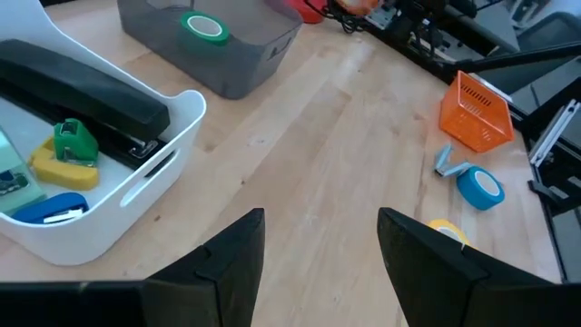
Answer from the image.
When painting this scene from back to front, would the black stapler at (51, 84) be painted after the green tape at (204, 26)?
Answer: yes
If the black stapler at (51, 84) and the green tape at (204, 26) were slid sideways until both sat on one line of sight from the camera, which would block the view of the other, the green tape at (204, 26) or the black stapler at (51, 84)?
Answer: the black stapler
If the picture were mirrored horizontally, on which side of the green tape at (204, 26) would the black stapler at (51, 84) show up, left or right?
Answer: right
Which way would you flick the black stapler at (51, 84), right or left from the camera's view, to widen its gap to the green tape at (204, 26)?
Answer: left
